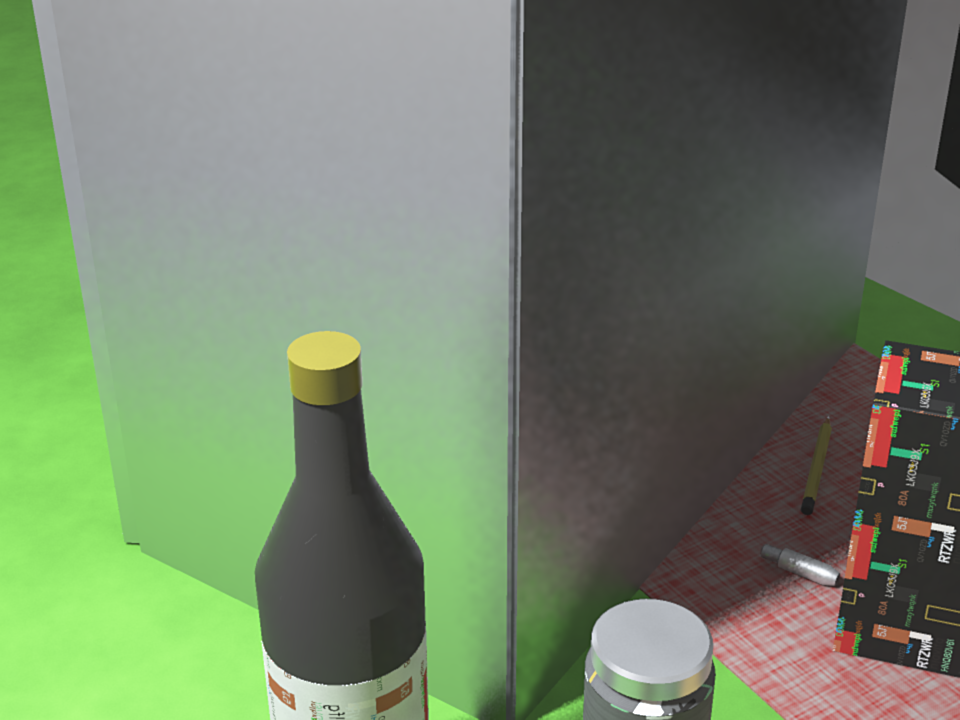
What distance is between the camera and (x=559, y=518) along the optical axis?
799mm

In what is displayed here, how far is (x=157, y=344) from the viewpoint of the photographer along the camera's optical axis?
0.85m

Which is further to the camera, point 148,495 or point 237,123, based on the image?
point 148,495

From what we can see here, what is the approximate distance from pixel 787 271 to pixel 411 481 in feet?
1.12

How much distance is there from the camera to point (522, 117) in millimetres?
638

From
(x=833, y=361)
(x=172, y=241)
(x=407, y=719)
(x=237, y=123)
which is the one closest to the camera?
(x=407, y=719)

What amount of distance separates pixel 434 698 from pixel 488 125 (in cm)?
36.6

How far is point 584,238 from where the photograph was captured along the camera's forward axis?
723 millimetres

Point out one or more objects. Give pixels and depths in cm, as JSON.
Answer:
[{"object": "bottle", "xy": [339, 562], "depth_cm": 63.4}, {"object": "jar", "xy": [649, 664], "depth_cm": 68.9}]

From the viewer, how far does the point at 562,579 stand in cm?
82.7

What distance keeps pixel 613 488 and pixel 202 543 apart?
26.2 centimetres

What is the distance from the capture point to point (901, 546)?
2.727ft

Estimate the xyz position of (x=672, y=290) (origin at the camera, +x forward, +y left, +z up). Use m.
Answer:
(0.836, -0.108, 0.039)

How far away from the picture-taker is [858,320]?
3.846ft

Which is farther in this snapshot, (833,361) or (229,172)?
(833,361)

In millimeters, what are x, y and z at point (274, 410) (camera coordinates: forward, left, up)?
(821, 113, -28)

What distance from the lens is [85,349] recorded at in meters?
1.18

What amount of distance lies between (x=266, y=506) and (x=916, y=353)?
0.38 meters
